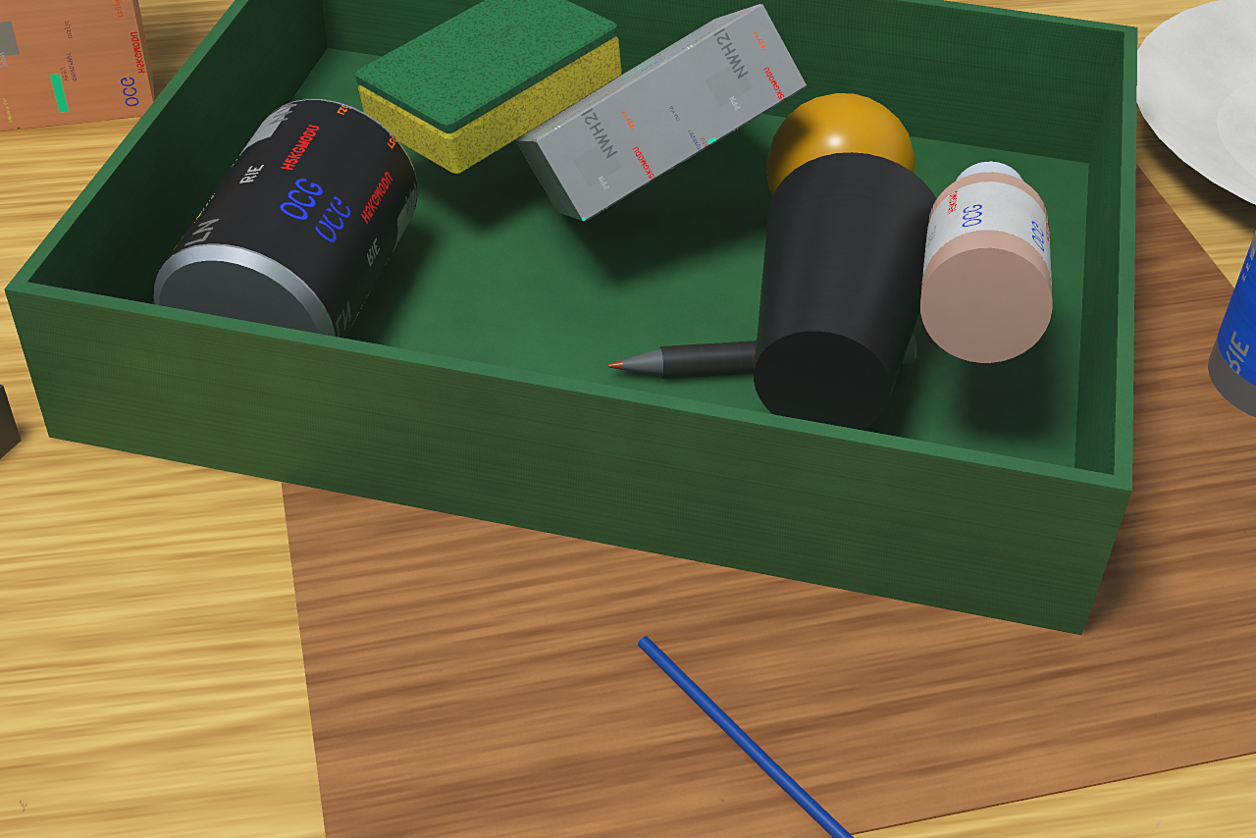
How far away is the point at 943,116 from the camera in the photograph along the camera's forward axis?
79.6 cm

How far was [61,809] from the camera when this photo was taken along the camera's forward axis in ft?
1.730

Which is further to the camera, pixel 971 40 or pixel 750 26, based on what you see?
pixel 971 40

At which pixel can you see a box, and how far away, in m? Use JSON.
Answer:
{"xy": [661, 113], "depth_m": 0.669}

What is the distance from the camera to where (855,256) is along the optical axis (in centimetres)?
62.5

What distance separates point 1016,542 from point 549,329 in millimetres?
227

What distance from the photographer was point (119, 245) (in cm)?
66.3

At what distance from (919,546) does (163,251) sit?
346 mm

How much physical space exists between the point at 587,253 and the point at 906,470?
0.757 ft

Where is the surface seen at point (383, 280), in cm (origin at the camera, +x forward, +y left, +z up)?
(71.6, 10.7, 6.0)

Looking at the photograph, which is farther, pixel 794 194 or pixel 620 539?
pixel 794 194

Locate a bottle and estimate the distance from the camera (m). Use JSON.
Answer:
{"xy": [987, 266], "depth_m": 0.584}

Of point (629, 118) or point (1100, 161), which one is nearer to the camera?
point (629, 118)

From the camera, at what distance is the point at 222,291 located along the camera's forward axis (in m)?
0.623

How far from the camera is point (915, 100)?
0.793m

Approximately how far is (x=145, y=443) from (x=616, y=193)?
211 mm

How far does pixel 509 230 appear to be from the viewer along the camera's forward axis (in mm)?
744

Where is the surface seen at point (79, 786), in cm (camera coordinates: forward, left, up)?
(53.3, 17.8, -11.9)

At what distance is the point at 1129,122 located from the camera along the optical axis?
69.2 centimetres
